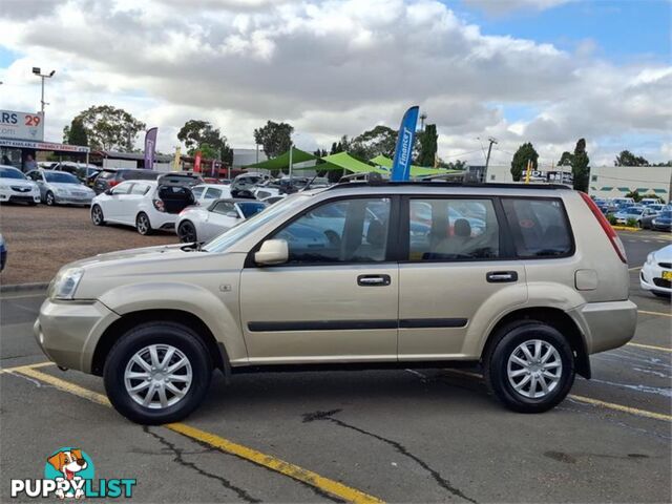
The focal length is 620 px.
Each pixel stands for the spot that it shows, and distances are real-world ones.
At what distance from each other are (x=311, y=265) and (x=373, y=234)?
541 mm

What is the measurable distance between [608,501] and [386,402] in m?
1.92

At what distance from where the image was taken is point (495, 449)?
163 inches

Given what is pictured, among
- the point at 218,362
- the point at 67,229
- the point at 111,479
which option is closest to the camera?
the point at 111,479

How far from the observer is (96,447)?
402cm

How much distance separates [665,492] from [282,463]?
2.27 m

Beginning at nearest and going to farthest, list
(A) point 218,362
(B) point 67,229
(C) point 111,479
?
(C) point 111,479 → (A) point 218,362 → (B) point 67,229

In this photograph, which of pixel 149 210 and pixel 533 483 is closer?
pixel 533 483

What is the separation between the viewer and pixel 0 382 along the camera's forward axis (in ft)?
17.3

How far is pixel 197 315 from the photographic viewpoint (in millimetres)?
4363

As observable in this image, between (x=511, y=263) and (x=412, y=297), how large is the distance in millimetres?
857

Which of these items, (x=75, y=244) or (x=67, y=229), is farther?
(x=67, y=229)

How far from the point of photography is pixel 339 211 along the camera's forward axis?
4.70 m

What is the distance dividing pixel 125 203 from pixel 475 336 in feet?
48.8

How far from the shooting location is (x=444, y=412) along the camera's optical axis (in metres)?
4.84

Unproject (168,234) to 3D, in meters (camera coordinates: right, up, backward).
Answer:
(-4.95, 0.51, -18.25)

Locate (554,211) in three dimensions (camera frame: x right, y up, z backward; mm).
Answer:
(1773, 327, -5004)

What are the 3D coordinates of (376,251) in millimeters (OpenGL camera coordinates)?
(304, 4, -4641)

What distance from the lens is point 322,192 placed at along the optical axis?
186 inches

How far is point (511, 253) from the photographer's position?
4797mm

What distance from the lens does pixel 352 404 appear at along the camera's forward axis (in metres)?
4.96

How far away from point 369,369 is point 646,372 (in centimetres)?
324

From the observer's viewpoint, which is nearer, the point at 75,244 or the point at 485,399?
the point at 485,399
